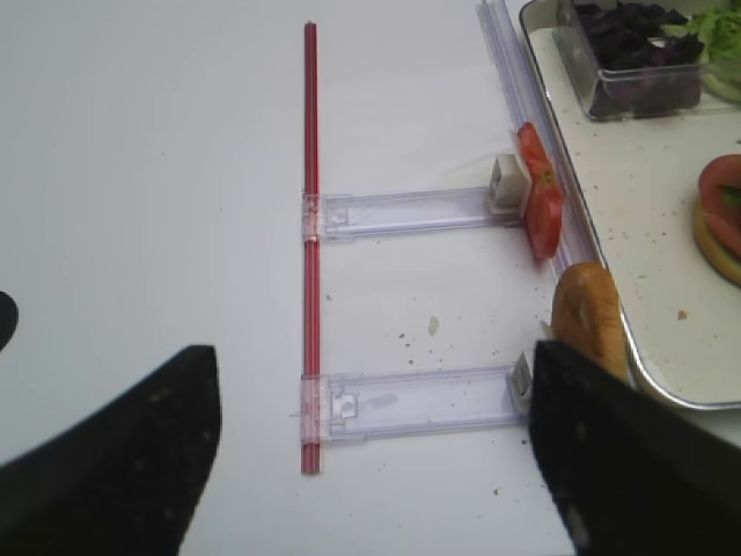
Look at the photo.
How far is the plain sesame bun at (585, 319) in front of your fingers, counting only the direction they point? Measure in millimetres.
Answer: 119
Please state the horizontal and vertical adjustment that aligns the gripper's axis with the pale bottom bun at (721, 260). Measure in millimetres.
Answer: right: 198, then down: 52
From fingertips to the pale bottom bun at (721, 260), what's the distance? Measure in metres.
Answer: 0.282
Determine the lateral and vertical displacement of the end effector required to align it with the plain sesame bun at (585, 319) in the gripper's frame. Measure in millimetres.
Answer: right: 94, then down: 49
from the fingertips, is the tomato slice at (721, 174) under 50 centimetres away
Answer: yes
